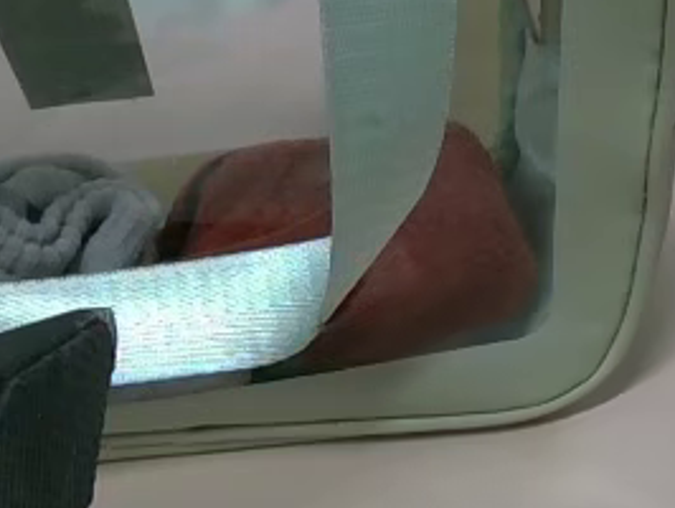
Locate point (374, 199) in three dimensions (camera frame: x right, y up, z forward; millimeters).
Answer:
(7, 10, 186)

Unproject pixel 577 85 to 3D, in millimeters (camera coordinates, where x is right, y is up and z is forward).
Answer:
(46, 32, 191)

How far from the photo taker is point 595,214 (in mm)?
205

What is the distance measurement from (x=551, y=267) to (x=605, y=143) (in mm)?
30

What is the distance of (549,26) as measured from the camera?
185mm

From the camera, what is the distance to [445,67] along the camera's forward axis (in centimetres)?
17.3

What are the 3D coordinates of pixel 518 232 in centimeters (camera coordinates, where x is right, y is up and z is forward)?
(4.0, 0.5, 21.7)

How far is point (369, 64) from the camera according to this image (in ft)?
0.562

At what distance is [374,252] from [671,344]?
96 mm

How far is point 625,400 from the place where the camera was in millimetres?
235

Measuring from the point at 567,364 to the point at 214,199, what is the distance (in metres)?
0.087

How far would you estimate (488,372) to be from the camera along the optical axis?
22.9cm

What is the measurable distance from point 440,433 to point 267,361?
4.9 cm

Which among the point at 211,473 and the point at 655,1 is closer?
the point at 655,1

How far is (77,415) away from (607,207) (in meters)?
0.141

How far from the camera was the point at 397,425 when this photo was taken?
9.17 inches

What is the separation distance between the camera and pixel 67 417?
8.8cm

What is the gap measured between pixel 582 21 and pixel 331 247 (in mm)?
63

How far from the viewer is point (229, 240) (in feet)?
0.732
